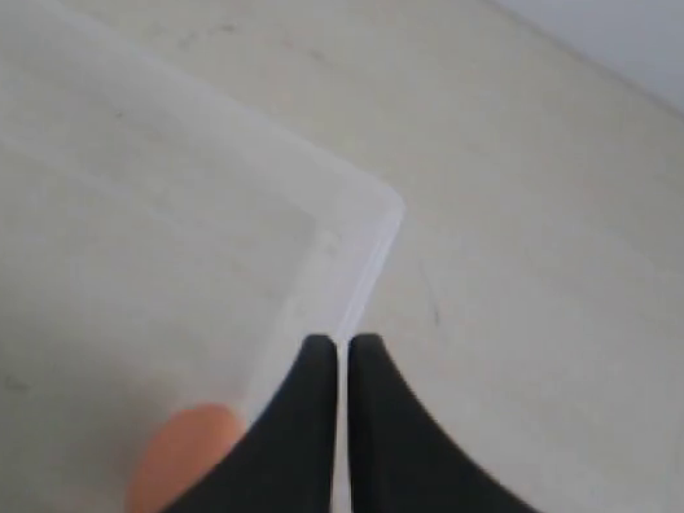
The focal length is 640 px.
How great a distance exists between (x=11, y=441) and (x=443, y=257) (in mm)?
220

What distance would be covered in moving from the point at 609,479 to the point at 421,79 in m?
0.25

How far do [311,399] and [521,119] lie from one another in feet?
1.13

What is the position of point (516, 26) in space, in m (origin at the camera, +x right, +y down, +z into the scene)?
(0.116, -0.153, 0.415)

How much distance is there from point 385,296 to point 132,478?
0.469 feet

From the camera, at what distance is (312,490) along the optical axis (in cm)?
7.3

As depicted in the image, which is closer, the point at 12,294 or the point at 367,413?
the point at 367,413

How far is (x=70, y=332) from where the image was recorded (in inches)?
10.97

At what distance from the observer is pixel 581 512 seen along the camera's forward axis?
0.34m

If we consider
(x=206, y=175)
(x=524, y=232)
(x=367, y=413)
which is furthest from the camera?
(x=524, y=232)

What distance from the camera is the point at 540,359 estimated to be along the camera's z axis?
0.36 metres

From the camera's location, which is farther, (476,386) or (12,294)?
(476,386)

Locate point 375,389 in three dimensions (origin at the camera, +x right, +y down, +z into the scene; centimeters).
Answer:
(0.5, 2.0, 9.6)

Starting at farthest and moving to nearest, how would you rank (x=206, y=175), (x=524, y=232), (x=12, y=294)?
(x=524, y=232) > (x=206, y=175) > (x=12, y=294)

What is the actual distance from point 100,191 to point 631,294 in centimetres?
30.9

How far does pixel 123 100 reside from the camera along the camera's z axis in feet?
1.02

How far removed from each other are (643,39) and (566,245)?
0.14 metres

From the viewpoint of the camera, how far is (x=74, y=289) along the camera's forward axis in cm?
28.3

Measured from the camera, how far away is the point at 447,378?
1.100ft

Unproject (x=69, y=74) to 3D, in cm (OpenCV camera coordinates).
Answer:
(-13.1, -8.7, 30.5)

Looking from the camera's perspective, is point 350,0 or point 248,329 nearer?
point 248,329

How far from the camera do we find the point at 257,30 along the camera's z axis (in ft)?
1.15

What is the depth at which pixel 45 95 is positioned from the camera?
29.9 cm
